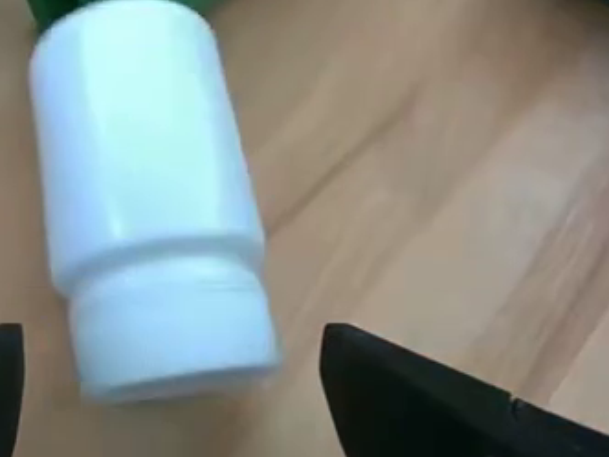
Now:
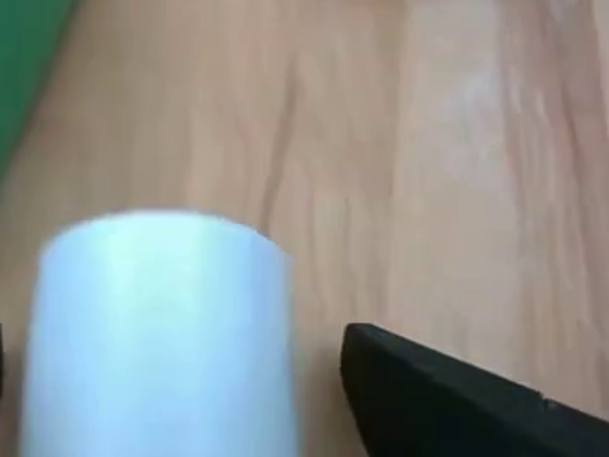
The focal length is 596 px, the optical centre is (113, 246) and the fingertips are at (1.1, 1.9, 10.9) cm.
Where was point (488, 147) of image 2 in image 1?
[527, 232]
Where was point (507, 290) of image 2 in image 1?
[468, 331]
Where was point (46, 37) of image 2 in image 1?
out of view
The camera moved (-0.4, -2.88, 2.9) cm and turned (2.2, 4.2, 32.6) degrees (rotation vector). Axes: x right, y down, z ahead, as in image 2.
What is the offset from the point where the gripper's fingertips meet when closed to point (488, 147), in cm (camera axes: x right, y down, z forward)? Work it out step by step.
In image 1: (527, 232)
Lens distortion: small
Without the rotation = (527, 232) rotated by (-2.2, -4.2, -32.6) degrees = (403, 56)
Disparity in y = 56 - 147 = -91 px
Pixels from centre = 56 - 246 = -190 px
Depth = (focal length · move down - pixels from centre · move ahead) / disparity = (596 · (-2.88) - (-190) · 2.9) / (-91) = (-1716.48 - (-551)) / (-91) = -1165.48 / (-91) = 12.8 cm
Right of the camera = (x - centre x) · depth / focal length = (488 - 113) · 12.8 / 596 = 8.1 cm
Down from the camera = (y - centre y) · depth / focal length = (147 - 246) · 12.8 / 596 = -2.1 cm
From the fingertips = (right, down, depth) - fingertips = (8.1, -2.1, 12.8) - (1.1, 1.9, 10.9) = (7.0, -4.0, 1.9) cm
Would closing now pinch that exact spot? no
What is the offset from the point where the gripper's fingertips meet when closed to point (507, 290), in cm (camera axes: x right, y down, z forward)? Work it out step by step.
In image 1: (468, 331)
Lens distortion: small
Without the rotation = (468, 331) rotated by (-2.2, -4.2, -32.6) degrees = (410, 164)
Disparity in y = 164 - 290 = -126 px
Pixels from centre = 164 - 246 = -82 px
Depth = (focal length · move down - pixels from centre · move ahead) / disparity = (596 · (-2.88) - (-82) · 2.9) / (-126) = (-1716.48 - (-237.8)) / (-126) = -1478.68 / (-126) = 11.7 cm
Right of the camera = (x - centre x) · depth / focal length = (507 - 113) · 11.7 / 596 = 7.7 cm
Down from the camera = (y - centre y) · depth / focal length = (290 - 246) · 11.7 / 596 = 0.9 cm
From the fingertips = (right, down, depth) - fingertips = (7.7, 0.9, 11.7) - (1.1, 1.9, 10.9) = (6.6, -1.0, 0.8) cm
Would closing now pinch that exact spot? no
